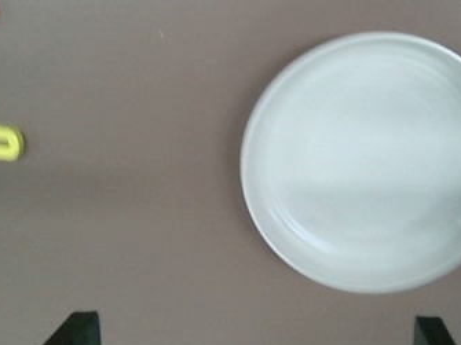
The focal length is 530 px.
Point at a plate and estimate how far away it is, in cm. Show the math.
Location: (377, 149)
Endpoints: (377, 33), (377, 292)
Span in the image = 292 - 33 = 259 px
True span ≈ 20.0 cm
Distance from the camera = focal length * true span / span in the image = 530 * 20.0 / 259 = 40.9 cm
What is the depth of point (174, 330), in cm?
44.7
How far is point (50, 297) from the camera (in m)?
0.438
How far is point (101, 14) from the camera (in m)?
0.379
